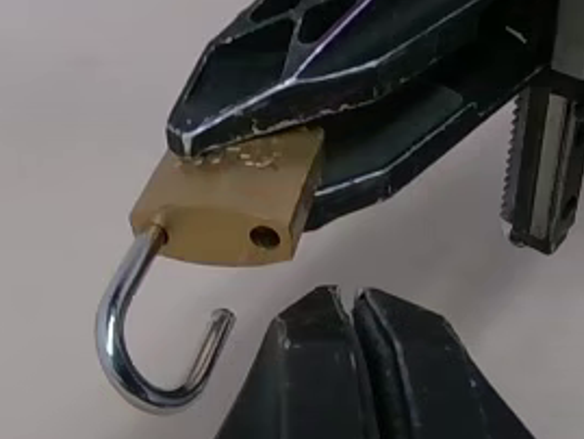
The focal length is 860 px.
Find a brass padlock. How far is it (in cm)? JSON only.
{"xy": [231, 207], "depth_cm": 11.9}
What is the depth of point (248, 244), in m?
0.123
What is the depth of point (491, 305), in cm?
29.1
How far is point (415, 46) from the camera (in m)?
0.128
